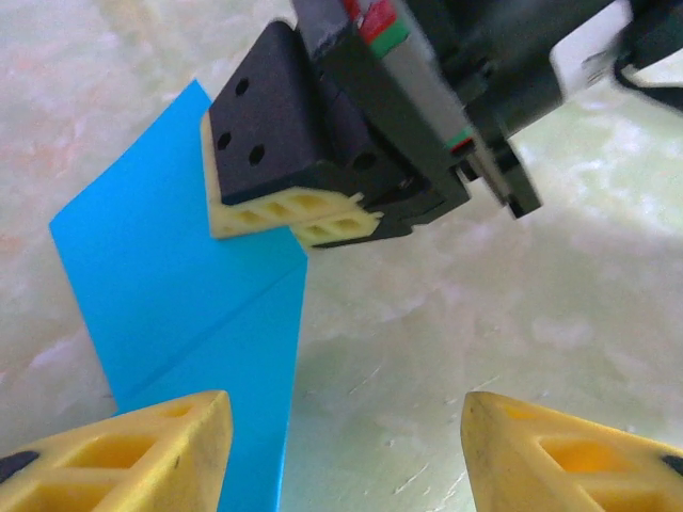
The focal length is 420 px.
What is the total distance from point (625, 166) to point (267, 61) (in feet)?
0.67

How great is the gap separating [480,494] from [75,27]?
1.030ft

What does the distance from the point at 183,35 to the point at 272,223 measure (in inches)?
7.48

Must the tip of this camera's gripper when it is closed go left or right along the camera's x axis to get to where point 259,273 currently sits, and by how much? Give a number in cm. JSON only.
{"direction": "left", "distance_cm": 2.7}

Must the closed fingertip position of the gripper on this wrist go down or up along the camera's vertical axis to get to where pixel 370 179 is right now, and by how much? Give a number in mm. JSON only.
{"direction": "up", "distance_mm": 49}

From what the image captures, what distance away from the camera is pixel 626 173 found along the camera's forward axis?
22.2 cm

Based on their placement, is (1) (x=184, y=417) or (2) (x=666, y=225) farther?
(2) (x=666, y=225)

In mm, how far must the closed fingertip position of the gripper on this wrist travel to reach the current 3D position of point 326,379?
75

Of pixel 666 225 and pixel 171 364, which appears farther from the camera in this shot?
pixel 666 225

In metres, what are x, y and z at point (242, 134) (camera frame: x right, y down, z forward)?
(-0.028, -0.034, 0.117)

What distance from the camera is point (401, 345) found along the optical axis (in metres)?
0.17

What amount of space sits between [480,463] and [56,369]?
16.1cm

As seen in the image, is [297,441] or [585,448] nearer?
[585,448]

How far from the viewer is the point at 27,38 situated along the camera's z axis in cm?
24.4

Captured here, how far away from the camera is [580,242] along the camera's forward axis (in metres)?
0.20

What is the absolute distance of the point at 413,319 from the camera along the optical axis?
0.18 meters

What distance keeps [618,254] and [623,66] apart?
0.13m

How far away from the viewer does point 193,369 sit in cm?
14.0

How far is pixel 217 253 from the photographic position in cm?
14.5

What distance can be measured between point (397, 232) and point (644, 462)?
0.09m

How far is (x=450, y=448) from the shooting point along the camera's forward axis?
158 mm

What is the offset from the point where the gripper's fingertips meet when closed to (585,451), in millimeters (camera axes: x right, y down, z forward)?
(41, 4, -24)

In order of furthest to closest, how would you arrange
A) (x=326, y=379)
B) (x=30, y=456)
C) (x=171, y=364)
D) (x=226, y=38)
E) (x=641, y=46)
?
(x=226, y=38)
(x=326, y=379)
(x=171, y=364)
(x=641, y=46)
(x=30, y=456)

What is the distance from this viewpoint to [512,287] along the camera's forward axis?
0.19m

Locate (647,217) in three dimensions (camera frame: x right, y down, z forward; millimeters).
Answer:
(154, -20, 210)

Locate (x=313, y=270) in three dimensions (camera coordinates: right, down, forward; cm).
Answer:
(-1.3, 0.7, 18.8)

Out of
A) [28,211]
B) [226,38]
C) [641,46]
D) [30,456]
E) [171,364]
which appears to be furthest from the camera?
[226,38]
